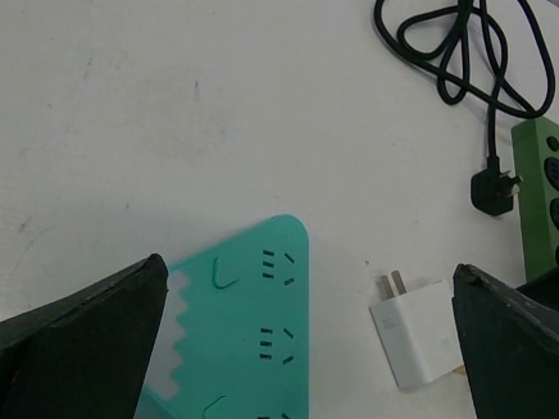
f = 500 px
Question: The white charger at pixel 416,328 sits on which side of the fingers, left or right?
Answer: Going by the photo, right.

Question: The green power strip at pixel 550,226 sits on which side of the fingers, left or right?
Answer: Going by the photo, right.

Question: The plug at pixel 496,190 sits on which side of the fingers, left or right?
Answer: Going by the photo, right.

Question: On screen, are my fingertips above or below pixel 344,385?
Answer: The fingertips appear above pixel 344,385 in the image.

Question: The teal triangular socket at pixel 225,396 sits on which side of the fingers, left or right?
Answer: Going by the photo, left.

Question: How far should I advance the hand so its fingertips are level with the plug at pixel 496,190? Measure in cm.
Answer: It's 20.5 centimeters.

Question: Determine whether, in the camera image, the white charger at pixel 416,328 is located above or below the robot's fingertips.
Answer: In the camera image, the white charger at pixel 416,328 is below the robot's fingertips.

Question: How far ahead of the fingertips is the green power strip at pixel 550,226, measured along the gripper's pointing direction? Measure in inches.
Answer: Estimated 7.5 inches.

